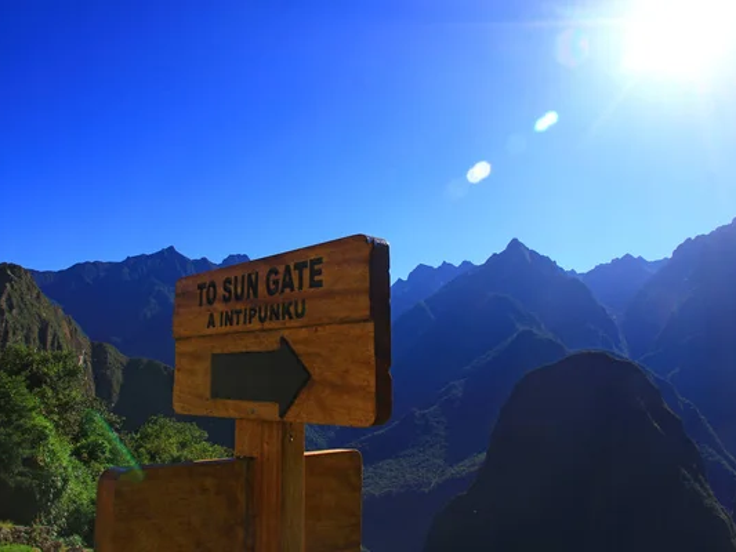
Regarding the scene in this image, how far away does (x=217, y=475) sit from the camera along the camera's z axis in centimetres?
239

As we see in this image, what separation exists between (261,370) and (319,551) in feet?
2.86

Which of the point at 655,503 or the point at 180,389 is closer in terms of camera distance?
the point at 180,389

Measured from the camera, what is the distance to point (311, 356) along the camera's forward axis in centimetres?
231

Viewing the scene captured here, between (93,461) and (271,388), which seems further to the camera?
(93,461)

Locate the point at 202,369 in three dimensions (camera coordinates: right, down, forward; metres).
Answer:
(-0.81, 0.45, 2.86)

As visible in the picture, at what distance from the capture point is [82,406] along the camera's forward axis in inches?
1498

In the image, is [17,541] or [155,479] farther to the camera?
[17,541]

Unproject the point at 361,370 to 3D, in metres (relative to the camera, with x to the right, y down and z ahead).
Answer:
(-0.03, 0.34, 2.13)

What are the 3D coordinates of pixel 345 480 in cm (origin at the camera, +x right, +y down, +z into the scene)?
(-11, 98, 281)

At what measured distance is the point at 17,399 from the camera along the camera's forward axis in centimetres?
2679

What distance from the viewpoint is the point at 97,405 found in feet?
140

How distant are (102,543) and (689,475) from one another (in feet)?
305

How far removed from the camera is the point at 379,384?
209cm

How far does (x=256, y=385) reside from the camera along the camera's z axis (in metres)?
2.51

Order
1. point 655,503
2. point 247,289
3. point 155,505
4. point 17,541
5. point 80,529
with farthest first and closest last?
point 655,503 → point 80,529 → point 17,541 → point 247,289 → point 155,505

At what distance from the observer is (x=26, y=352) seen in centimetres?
3770

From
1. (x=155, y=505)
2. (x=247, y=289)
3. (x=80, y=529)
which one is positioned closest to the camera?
(x=155, y=505)

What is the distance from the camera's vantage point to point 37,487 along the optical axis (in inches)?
970

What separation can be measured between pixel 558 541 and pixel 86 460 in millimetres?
68199

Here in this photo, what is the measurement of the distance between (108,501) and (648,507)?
89.8m

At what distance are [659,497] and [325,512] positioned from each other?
89.2 metres

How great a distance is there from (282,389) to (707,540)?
3392 inches
